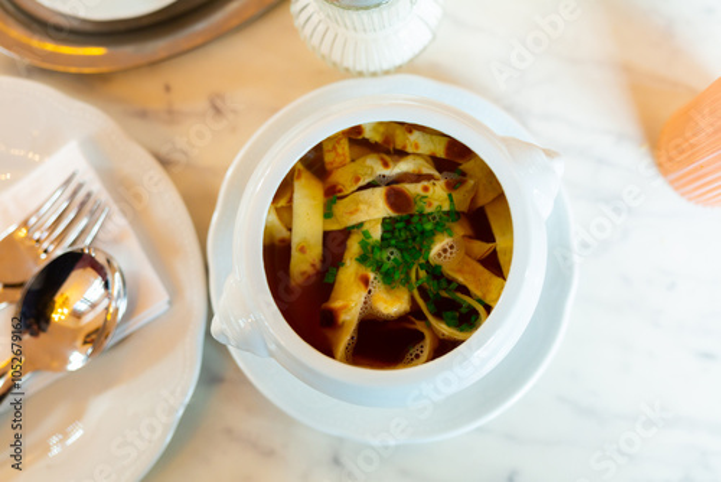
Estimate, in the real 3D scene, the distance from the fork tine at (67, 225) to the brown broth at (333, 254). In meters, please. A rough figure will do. 0.15 meters
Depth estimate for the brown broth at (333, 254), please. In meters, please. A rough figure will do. About 0.42 meters from the camera.
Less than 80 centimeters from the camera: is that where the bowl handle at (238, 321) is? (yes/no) yes
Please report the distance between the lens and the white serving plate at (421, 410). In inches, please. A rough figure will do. Approximately 18 inches.
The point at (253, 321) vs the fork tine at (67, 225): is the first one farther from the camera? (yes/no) no
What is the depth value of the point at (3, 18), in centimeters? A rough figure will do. The camera is 50 centimeters from the point at (3, 18).
